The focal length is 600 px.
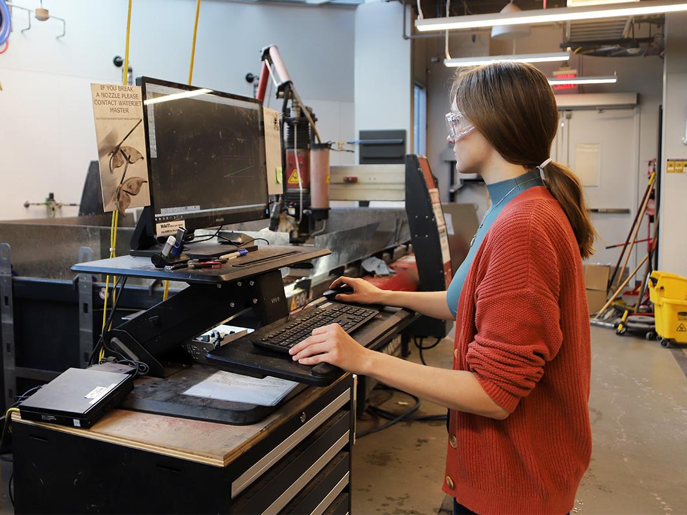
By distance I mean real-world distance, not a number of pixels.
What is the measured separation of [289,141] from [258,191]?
1.41 meters

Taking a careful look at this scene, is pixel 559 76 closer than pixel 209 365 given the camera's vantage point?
No

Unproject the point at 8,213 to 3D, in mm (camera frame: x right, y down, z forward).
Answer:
(-2778, -366, 5009)

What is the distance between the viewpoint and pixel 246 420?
109cm

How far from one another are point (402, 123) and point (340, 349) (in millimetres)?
5870

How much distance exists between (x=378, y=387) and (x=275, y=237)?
118 centimetres

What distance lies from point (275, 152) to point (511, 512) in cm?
117

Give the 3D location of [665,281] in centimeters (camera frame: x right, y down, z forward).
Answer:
(257, 19, 471)

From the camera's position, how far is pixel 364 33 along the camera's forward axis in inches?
266

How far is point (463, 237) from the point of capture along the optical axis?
189 inches

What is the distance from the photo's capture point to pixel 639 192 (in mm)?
7195

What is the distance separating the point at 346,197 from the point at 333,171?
0.17m

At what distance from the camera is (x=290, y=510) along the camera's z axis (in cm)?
124

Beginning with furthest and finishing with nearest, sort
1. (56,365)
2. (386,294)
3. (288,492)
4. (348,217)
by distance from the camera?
(348,217) → (56,365) → (386,294) → (288,492)

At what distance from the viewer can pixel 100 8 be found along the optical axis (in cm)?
578

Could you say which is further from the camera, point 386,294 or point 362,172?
point 362,172

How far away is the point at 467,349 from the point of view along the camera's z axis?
1.05 metres

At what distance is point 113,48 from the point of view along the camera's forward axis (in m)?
5.93

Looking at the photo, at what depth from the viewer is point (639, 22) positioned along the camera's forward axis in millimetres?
6097

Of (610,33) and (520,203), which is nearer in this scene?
(520,203)

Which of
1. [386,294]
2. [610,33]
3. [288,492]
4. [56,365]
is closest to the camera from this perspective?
[288,492]

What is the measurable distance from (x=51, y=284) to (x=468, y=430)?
186 cm

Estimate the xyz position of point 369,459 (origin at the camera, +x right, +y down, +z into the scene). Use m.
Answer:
(0.12, 0.95, 2.81)
